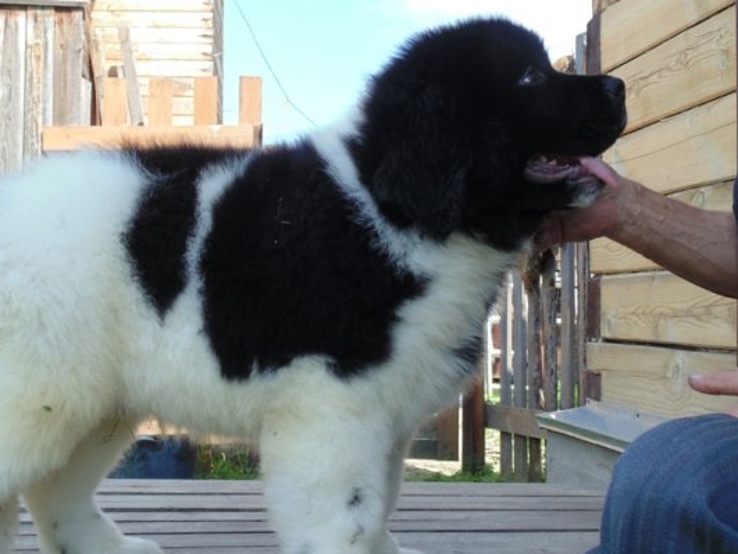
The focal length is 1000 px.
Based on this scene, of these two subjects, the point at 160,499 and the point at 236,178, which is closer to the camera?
the point at 236,178

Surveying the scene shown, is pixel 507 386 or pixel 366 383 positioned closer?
pixel 366 383

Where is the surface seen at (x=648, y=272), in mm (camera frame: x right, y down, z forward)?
(1328, -23, 4807)

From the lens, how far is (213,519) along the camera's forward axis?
3827 mm

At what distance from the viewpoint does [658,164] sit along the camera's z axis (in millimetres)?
4694

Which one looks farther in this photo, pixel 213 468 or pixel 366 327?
pixel 213 468

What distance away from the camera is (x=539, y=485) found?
4.74 meters

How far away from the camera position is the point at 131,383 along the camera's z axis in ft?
8.68

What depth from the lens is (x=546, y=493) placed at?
14.6ft

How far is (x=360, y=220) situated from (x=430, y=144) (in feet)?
0.86

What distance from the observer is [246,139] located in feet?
20.3

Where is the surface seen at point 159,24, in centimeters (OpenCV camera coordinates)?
(-225, -271, 1062)

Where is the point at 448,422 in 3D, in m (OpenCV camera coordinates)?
(0.66, 1.22, 8.43)

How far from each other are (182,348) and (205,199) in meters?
0.41

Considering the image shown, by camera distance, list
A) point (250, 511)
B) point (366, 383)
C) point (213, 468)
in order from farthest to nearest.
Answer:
1. point (213, 468)
2. point (250, 511)
3. point (366, 383)

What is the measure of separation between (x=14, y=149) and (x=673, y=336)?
19.5 feet

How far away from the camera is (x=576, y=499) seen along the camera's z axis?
432 centimetres

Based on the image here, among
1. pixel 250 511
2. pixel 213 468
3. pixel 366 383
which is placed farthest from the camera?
pixel 213 468

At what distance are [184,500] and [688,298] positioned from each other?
2.33 meters

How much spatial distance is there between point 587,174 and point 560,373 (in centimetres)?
428

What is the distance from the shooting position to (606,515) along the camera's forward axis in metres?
1.78

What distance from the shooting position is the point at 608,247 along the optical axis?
5.28 metres

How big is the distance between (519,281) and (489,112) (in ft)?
17.2
